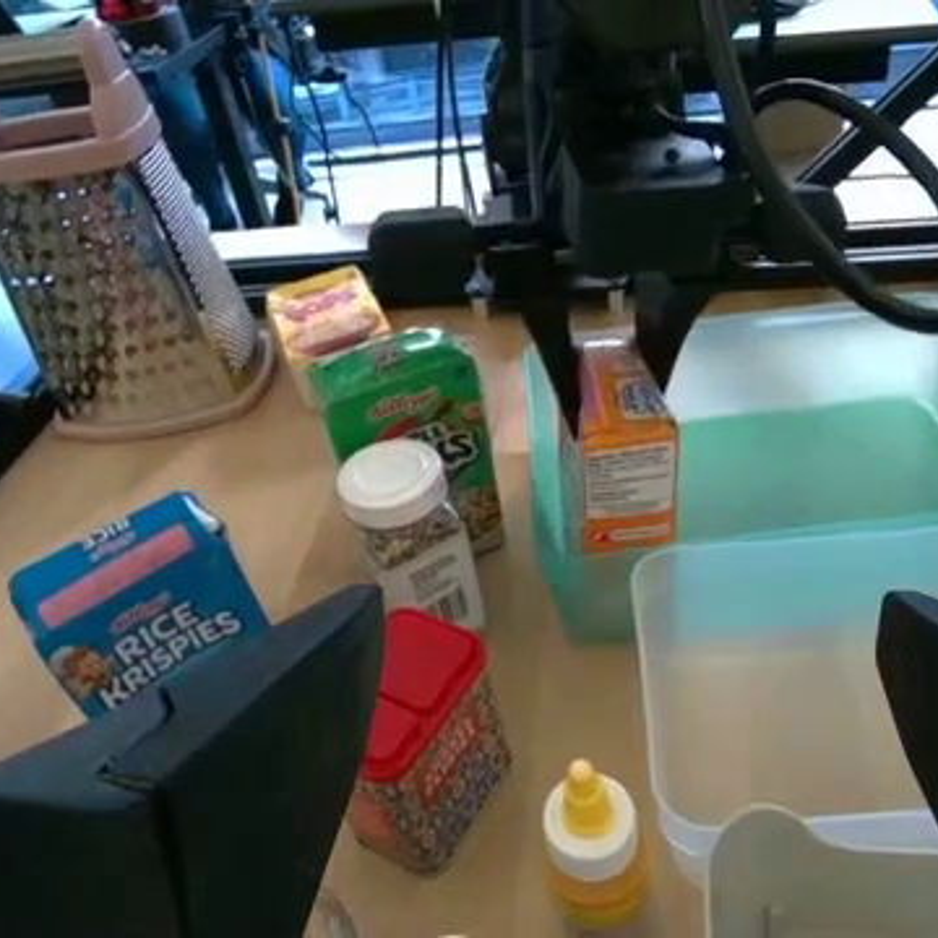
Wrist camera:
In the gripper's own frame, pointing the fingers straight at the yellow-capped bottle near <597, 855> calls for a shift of 3 mm right and 128 mm down.
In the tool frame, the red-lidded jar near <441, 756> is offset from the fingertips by 51 mm left, 148 mm down and 161 mm forward.
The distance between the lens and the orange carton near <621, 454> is 342 mm.
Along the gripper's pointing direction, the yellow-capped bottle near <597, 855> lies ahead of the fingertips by 93 mm.
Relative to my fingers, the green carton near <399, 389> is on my left.
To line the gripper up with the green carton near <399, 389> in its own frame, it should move 81 mm left and 40 mm down.
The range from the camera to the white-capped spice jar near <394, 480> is 360 mm.
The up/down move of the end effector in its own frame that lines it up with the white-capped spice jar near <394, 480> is 68 mm down.
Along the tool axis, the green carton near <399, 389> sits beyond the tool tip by 289 mm.
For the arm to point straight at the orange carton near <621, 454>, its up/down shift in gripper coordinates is 52 mm down.
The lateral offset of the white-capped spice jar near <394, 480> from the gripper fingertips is 77 mm left.
